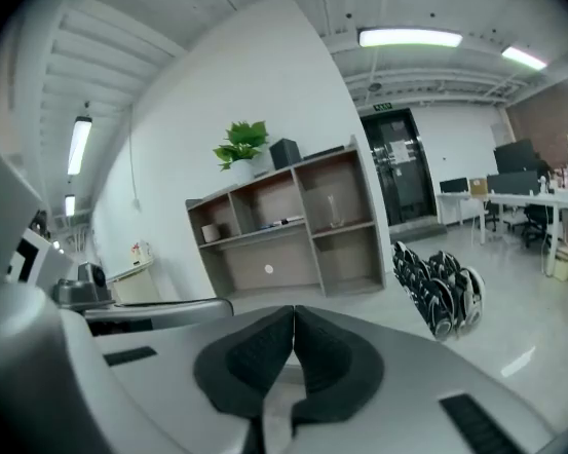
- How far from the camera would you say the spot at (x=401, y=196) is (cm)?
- Approximately 271.8 cm
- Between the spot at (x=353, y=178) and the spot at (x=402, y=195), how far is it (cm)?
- Approximately 304.8 cm
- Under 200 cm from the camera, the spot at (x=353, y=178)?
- Yes
